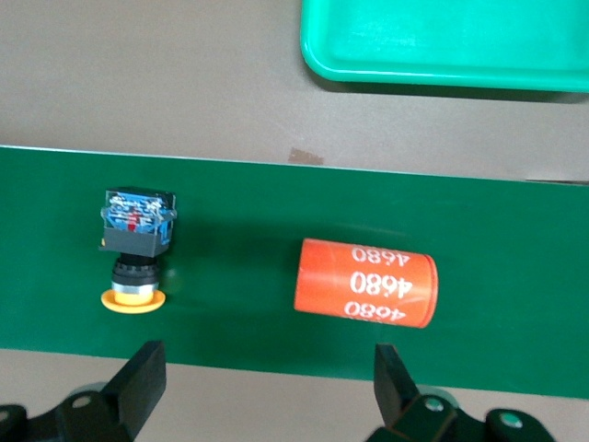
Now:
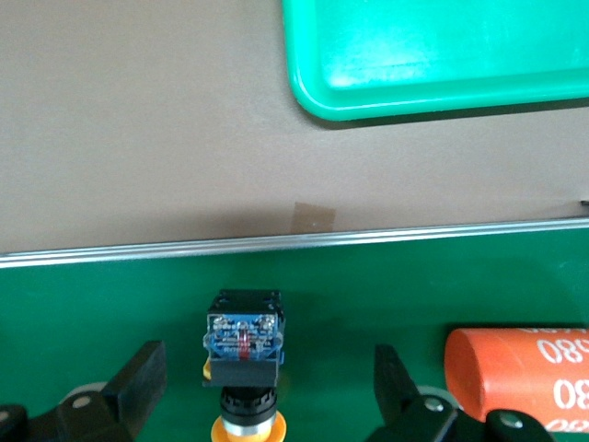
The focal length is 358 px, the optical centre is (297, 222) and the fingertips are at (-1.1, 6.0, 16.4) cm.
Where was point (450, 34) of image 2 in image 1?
[435, 27]
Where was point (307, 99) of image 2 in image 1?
[312, 59]
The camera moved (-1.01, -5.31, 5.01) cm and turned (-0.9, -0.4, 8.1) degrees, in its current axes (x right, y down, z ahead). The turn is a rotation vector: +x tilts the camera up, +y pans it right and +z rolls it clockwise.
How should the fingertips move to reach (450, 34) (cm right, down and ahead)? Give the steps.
In image 1: (435, 27)
Lens distortion: small
Without the rotation = (435, 27) rotated by (0.9, 0.4, -8.1) degrees = (410, 1)
Disparity in x = 410 − 450 = -40 px
Pixels from centre = 410 − 297 = 113 px
Depth = (focal length × move right − pixels from centre × move ahead) / disparity = (358 × (-1.01) − 113 × 5.01) / (-40) = (-361.58 − 566.13) / (-40) = -927.71 / (-40) = 23.2 cm
Right of the camera ≈ 10.1 cm
Down from the camera ≈ -12.4 cm
Offset = (right, down, depth) − fingertips = (10.1, -12.4, 23.2) − (-1.1, 6.0, 16.4) = (11.2, -18.4, 6.8) cm
Between the fingers? no
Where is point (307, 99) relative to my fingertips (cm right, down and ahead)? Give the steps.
In image 1: (312, 59)
Lens distortion: small
Without the rotation = (312, 59) rotated by (0.9, 0.4, -8.1) degrees = (291, 51)
Disparity in y = 51 − 99 = -48 px
Pixels from centre = 51 − 222 = -171 px
Depth = (focal length × move down − pixels from centre × move ahead) / disparity = (358 × (-5.31) − (-171) × 5.01) / (-48) = (-1900.98 − (-856.71)) / (-48) = -1044.27 / (-48) = 21.8 cm
Right of the camera = (x − centre x) × depth / focal length = (307 − 297) × 21.8 / 358 = 0.6 cm
Down from the camera = (y − centre y) × depth / focal length = (99 − 222) × 21.8 / 358 = -7.5 cm
Offset = (right, down, depth) − fingertips = (0.6, -7.5, 21.8) − (-1.1, 6.0, 16.4) = (1.7, -13.5, 5.4) cm
Between the fingers? no
